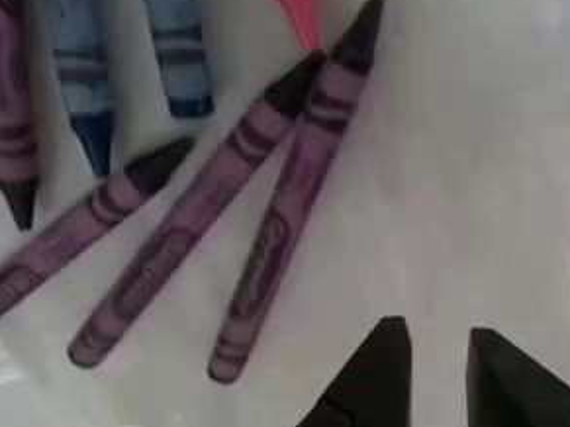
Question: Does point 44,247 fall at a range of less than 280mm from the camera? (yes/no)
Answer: Yes.

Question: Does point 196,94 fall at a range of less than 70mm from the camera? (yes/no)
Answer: No.

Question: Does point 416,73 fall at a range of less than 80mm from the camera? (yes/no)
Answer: No.

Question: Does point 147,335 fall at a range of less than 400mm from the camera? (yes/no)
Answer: Yes.

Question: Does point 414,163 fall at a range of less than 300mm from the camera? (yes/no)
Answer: Yes.

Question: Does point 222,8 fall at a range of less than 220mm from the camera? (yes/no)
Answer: Yes.

